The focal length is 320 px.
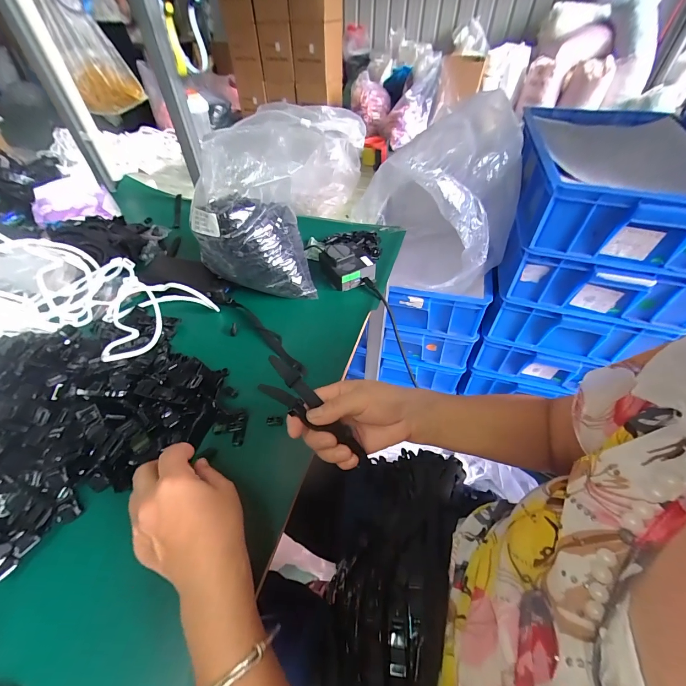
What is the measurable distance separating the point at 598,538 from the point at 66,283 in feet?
2.253

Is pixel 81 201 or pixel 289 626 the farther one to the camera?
pixel 81 201

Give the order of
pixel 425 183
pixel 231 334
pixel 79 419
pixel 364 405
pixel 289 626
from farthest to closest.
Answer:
pixel 425 183 → pixel 231 334 → pixel 289 626 → pixel 79 419 → pixel 364 405

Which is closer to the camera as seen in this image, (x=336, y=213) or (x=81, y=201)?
(x=81, y=201)

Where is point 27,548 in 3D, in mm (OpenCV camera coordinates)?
(-276, 180, 281)

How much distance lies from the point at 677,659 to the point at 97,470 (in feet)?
1.431

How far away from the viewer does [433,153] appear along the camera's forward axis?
2.947 feet

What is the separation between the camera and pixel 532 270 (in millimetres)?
711

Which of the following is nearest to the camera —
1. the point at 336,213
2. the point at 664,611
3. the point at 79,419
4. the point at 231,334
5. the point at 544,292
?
the point at 664,611

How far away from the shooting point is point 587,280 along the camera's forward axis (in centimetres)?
68.4

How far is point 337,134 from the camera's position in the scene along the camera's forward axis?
3.128ft

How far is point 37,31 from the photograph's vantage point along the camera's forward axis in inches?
24.10

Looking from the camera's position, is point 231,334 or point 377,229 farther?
point 377,229

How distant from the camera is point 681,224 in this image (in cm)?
56.4

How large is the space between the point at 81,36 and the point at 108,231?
0.434 m

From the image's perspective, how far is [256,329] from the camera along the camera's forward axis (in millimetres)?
474

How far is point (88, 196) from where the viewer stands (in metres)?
0.682

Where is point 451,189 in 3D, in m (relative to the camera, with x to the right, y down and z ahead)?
(0.204, -0.289, 0.603)

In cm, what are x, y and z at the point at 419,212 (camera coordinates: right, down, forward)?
(26.6, -45.5, 111.9)

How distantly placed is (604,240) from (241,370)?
721 millimetres

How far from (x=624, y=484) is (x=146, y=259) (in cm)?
72.8

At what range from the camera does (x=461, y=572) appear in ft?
1.058

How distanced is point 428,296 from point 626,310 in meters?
0.424
